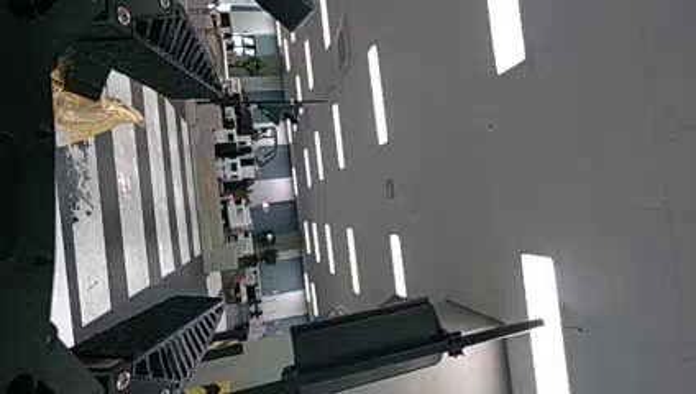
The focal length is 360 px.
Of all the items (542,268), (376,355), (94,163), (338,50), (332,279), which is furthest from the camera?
(332,279)

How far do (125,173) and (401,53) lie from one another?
2.921 meters

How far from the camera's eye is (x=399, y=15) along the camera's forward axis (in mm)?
3783

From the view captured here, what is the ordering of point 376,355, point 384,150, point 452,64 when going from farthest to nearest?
point 384,150 > point 452,64 > point 376,355

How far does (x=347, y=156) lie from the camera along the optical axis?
662.3cm

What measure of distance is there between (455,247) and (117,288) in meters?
2.706

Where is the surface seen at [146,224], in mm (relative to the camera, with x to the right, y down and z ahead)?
(-2020, 280, 3466)

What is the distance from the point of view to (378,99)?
4.565 metres

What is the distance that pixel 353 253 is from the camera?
6695 millimetres

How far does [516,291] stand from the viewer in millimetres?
2395

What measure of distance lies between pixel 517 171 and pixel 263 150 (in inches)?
445.83

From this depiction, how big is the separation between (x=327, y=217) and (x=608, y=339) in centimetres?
741.0

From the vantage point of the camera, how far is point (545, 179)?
2031 millimetres

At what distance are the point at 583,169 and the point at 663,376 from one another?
3.121ft

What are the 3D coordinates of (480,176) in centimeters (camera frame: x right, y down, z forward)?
(94.7, -14.2, 266.7)

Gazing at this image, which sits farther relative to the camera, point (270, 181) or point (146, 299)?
point (270, 181)

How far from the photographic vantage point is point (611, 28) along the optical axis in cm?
156.0

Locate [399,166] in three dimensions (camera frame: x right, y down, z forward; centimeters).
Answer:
(53.9, -33.8, 418.6)

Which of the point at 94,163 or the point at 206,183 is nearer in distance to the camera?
the point at 94,163

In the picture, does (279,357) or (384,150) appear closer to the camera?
(279,357)

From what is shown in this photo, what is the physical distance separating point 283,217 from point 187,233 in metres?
7.679

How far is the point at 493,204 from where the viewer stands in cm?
254.0

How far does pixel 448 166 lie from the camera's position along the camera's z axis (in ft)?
10.138
